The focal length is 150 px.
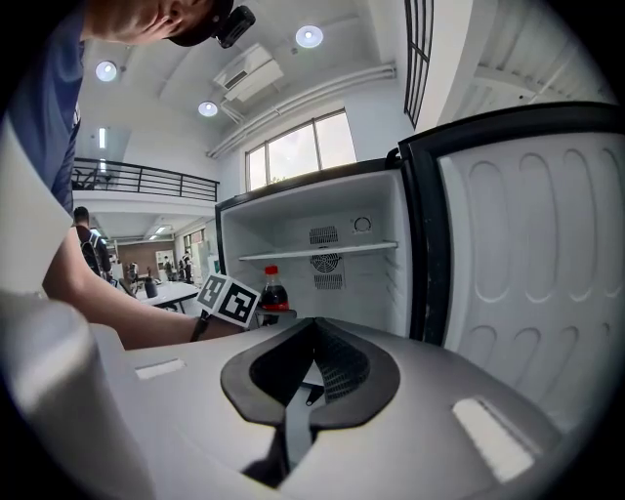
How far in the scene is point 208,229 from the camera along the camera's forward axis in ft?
15.203

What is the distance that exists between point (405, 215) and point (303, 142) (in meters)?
4.275

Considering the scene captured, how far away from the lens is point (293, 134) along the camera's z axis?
353.7cm

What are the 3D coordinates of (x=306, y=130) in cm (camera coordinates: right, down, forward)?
(-20.9, -315.7, 336.3)

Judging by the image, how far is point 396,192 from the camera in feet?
0.651

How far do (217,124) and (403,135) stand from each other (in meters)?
5.540

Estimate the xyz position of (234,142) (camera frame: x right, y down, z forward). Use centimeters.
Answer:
(-252.4, -336.9, 379.1)

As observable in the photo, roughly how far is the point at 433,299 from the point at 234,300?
0.890 feet

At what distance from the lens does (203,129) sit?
3511 mm

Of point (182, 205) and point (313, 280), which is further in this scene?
point (182, 205)

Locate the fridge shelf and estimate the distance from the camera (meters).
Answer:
[317, 251], 0.289 meters

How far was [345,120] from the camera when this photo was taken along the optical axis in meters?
2.891

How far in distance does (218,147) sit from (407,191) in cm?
594.8

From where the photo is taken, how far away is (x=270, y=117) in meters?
3.107

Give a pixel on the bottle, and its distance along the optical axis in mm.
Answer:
(274,294), 317 mm

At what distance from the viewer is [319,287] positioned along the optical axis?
46.2cm

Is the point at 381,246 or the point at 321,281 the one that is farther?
the point at 321,281

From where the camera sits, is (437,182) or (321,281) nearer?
(437,182)

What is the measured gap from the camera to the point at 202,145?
366.2 cm
